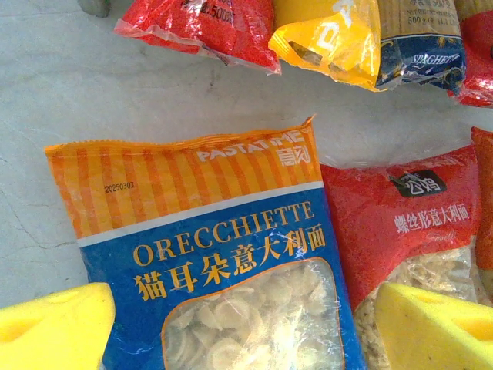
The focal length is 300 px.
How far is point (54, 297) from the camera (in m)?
0.080
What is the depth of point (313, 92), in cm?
28.3
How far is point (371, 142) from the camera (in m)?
0.296
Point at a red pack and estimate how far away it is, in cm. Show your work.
Position in the image: (228, 30)
Opposite edges: (125, 36), (270, 36)
Span in the image = 270 - 125 = 145 px
Physical span ≈ 7.6 cm
Distance = focal length · physical span / span in the image = 300 · 7.6 / 145 = 15.7 cm
